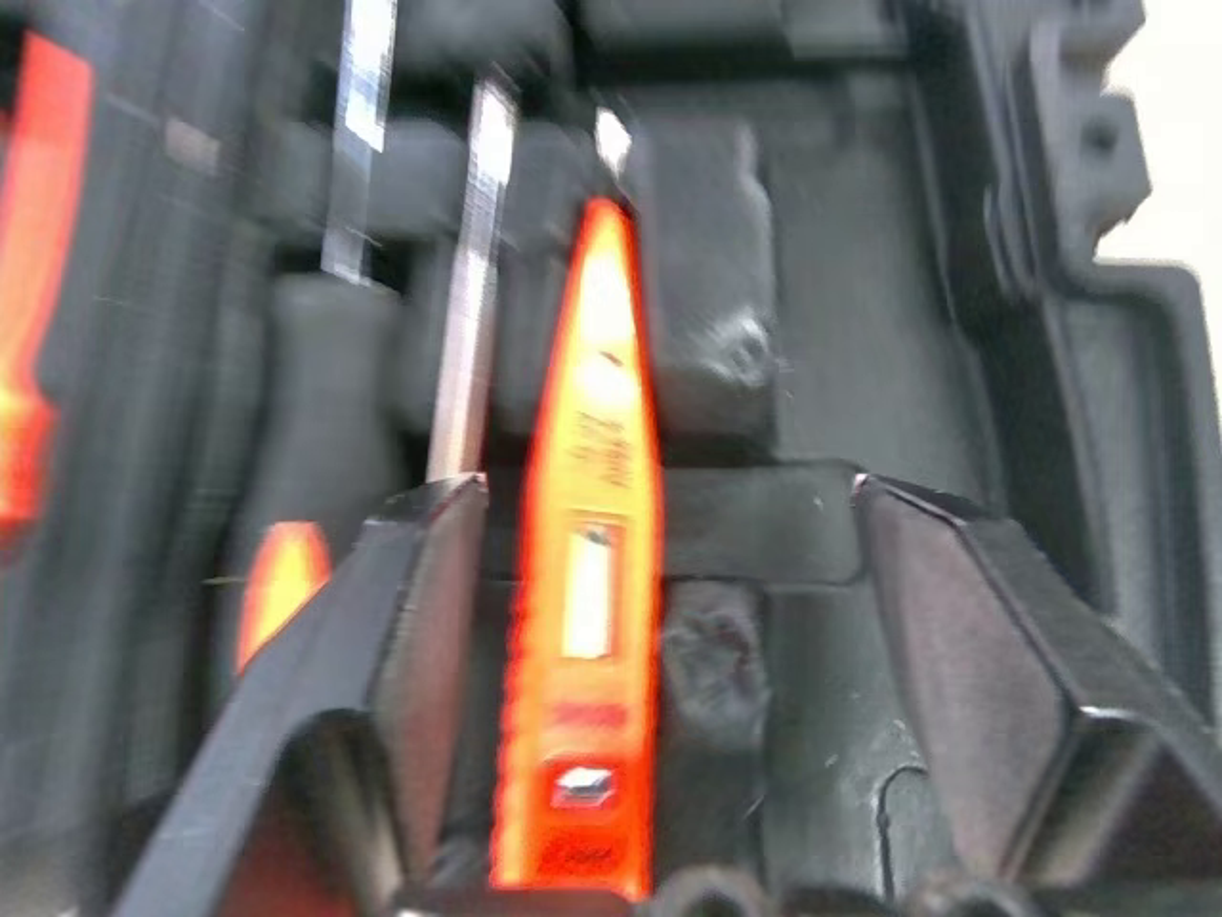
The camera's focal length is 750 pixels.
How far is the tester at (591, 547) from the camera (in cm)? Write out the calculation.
Real size ≈ 1.8 cm
Edges: (521, 545), (661, 550)
Apparent size = √((661 − 521)² + (550 − 545)²) = 140 px
Distance from the camera = focal length × real size ÷ apparent size = 750 × 1.8 ÷ 140 = 9.6 cm
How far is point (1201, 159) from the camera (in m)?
0.129
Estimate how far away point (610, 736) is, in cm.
8.7
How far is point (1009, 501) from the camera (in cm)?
11.4
